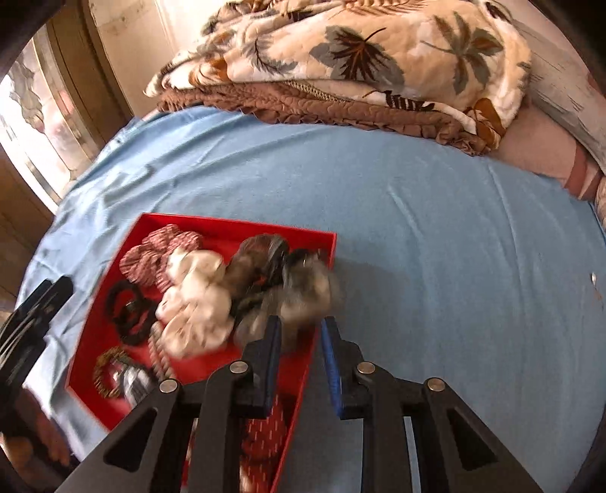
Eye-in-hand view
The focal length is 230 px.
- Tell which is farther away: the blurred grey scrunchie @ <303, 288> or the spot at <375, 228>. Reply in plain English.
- For the blurred grey scrunchie @ <303, 288> versus the spot at <375, 228>, the deeper object is the spot at <375, 228>.
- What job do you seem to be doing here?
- Handling or sorting hair scrunchies
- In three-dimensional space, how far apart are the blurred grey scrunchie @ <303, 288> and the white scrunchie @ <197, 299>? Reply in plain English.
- The distance from the blurred grey scrunchie @ <303, 288> to the white scrunchie @ <197, 299> is 74 millimetres.
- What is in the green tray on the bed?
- The tray is red, not green, and it holds scrunchies and hair ties.
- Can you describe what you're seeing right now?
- I see a red tray of scrunchies and hair ties on a blue sheet, with folded blankets behind it and dark gripper jaws in front.
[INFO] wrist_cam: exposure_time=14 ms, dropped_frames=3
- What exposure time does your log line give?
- The log gives an exposure time of 14 ms.
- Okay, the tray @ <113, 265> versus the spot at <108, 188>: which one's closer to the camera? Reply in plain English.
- In this photo, of the tray @ <113, 265> and the spot at <108, 188>, the one closer to the camera is the tray @ <113, 265>.
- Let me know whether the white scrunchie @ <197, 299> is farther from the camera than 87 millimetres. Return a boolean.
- true
